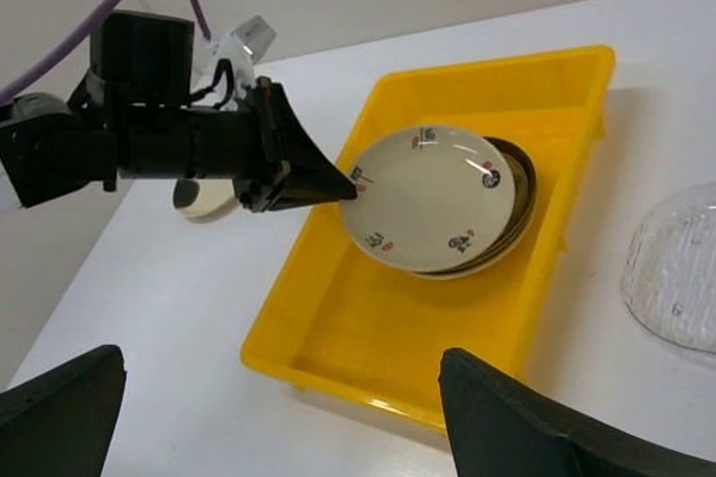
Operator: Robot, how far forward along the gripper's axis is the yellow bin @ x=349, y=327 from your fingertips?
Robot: Around 24.1 centimetres forward.
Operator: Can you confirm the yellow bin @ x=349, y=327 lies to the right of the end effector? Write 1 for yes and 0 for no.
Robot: 1
